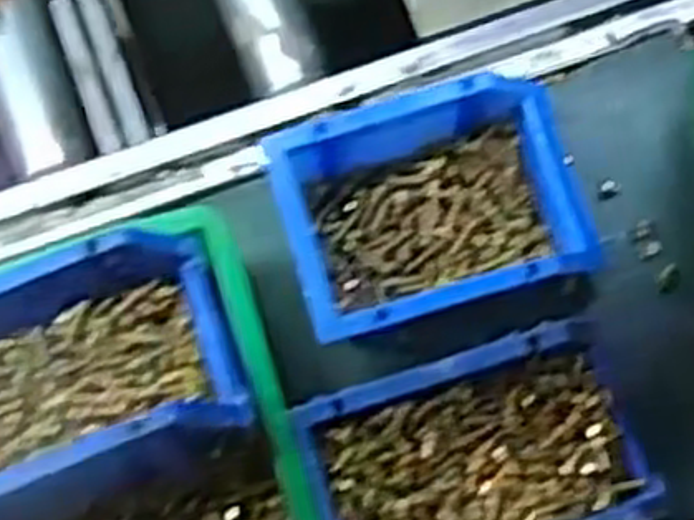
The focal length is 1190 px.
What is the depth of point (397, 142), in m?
0.58
